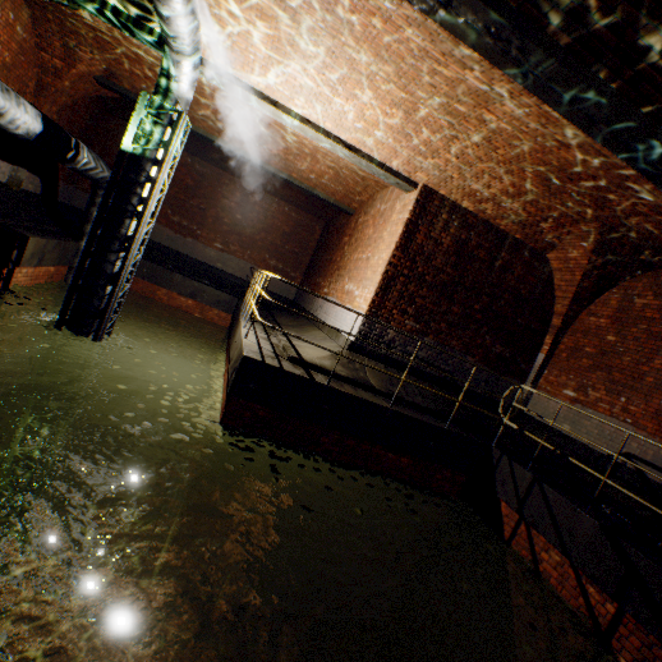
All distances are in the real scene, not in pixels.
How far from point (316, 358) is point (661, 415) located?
6.52 metres

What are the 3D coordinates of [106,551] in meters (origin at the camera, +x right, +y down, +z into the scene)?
(-4.26, 4.23, 7.78)

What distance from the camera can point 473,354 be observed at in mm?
9949

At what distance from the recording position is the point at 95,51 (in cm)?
1056

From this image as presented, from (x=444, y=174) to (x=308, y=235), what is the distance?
1067 centimetres

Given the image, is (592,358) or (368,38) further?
(592,358)

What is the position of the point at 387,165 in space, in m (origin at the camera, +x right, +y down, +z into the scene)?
(1.23, -3.50, 8.84)

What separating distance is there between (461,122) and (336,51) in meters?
2.21

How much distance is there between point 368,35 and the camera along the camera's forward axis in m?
5.64

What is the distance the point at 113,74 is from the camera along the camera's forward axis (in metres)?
11.5

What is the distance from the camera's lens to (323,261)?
15.6 metres

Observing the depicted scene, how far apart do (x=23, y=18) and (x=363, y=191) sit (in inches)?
352

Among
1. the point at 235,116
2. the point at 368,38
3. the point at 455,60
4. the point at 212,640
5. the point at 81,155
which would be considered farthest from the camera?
the point at 235,116

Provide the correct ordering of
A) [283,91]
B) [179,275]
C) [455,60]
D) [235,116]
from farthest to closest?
1. [179,275]
2. [235,116]
3. [283,91]
4. [455,60]

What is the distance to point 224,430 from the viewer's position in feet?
21.0

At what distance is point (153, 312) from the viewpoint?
50.9 ft

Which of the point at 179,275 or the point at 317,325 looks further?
the point at 179,275

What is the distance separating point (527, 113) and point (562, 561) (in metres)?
6.26

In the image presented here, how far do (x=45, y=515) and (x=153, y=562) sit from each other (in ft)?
9.80

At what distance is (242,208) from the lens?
17748 mm

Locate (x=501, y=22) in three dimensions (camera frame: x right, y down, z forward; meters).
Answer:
(1.60, -2.86, 3.88)

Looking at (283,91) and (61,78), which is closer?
(283,91)

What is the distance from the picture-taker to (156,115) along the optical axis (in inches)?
300
